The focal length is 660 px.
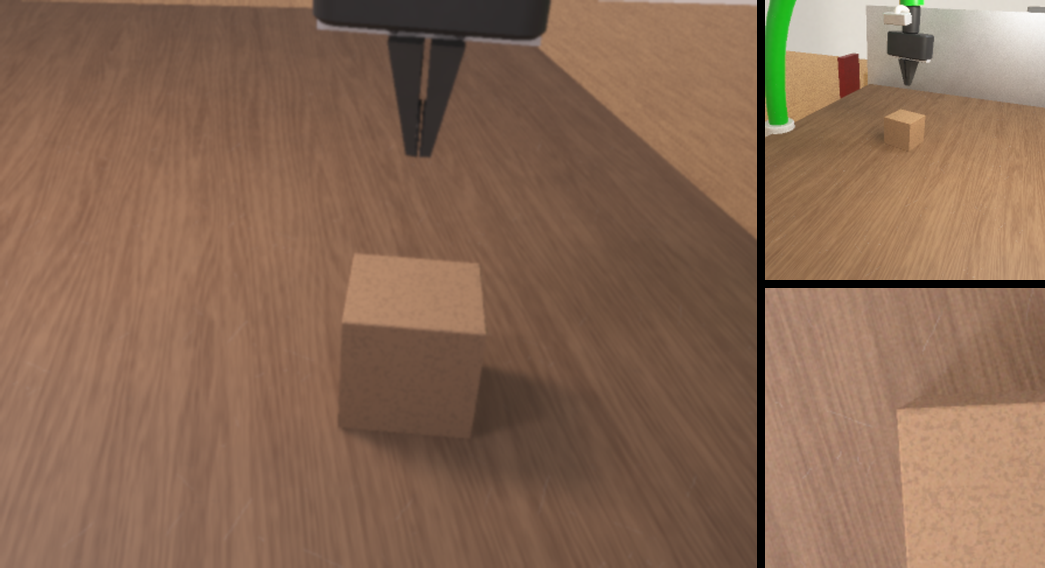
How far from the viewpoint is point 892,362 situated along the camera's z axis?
12.90 inches

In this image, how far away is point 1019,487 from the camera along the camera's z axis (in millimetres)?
243

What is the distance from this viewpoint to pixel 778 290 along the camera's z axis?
0.331 meters

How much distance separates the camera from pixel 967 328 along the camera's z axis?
321 millimetres

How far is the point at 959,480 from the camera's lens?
24.5 cm

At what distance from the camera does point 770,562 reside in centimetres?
34.7
